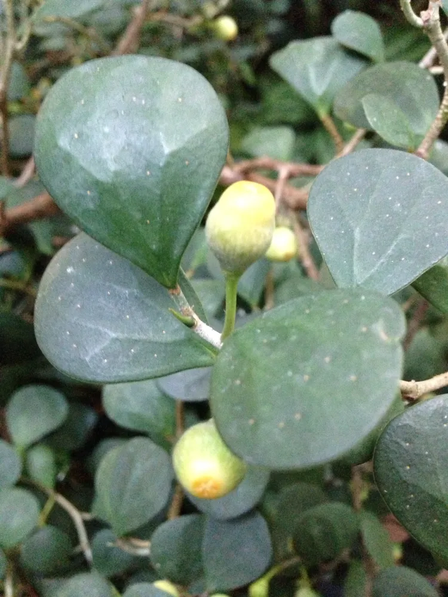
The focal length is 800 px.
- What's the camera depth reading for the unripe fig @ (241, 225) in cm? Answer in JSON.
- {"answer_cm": 10.5}
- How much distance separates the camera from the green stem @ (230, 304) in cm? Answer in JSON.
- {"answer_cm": 11.2}
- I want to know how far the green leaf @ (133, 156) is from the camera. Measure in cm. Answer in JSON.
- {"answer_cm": 10.5}
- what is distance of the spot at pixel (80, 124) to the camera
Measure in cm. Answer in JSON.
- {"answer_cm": 10.5}
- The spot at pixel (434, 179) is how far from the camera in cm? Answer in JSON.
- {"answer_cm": 11.4}
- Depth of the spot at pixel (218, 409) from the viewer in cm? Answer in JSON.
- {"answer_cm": 9.5}
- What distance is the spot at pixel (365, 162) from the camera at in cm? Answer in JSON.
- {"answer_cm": 11.9}
